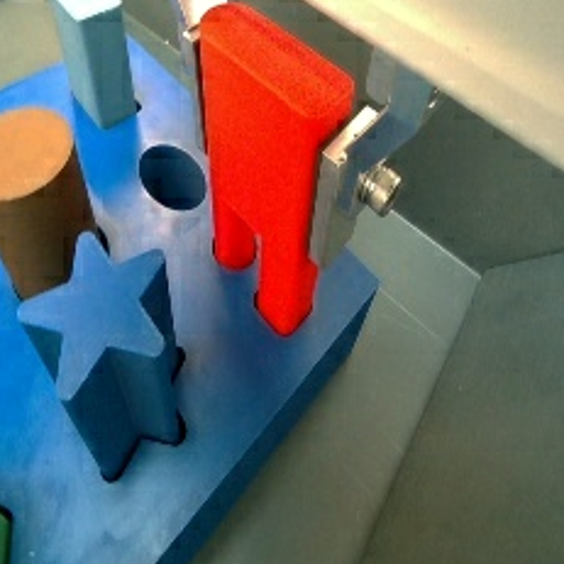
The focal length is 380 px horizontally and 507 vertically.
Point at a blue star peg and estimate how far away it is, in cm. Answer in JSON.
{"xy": [108, 335], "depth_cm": 10.8}
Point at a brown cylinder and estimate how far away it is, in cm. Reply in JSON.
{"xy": [25, 194], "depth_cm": 13.1}
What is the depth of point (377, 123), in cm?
9.9
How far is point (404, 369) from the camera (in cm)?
21.8
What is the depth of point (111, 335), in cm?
10.8
